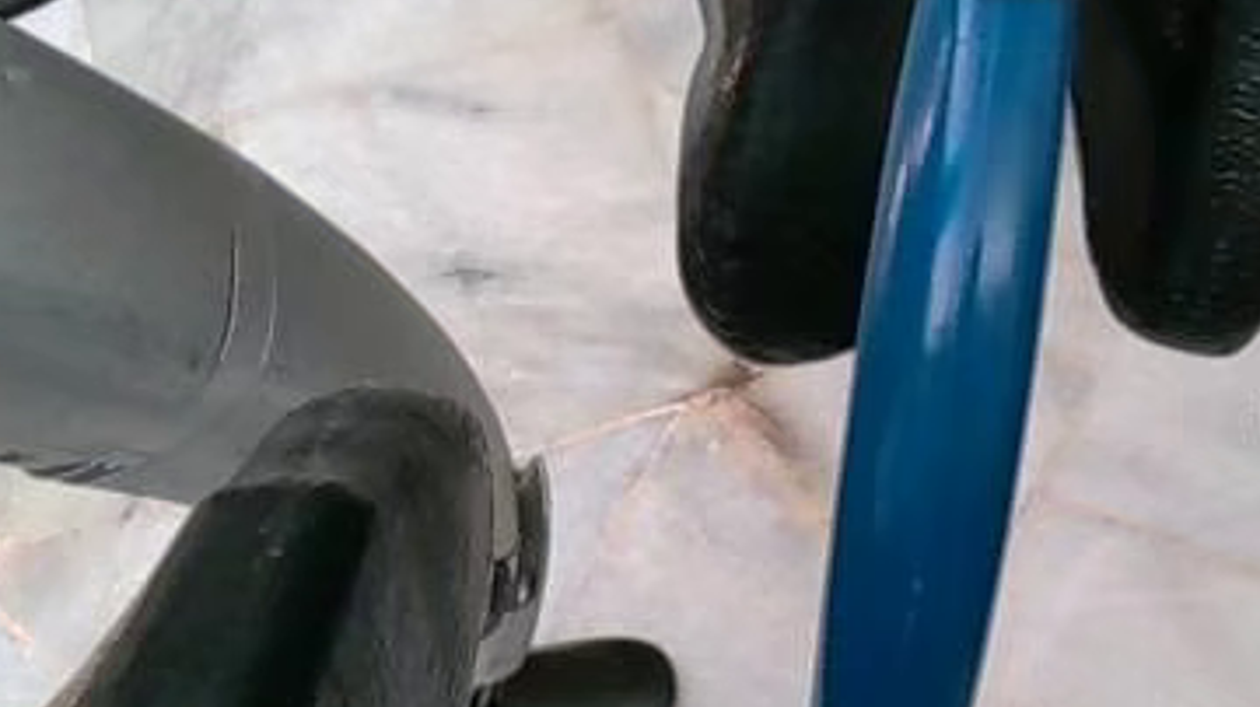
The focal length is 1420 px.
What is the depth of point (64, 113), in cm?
28.5
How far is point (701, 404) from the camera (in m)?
0.95
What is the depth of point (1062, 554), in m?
0.90
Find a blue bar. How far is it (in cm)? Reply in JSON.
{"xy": [929, 537], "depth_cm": 8.3}
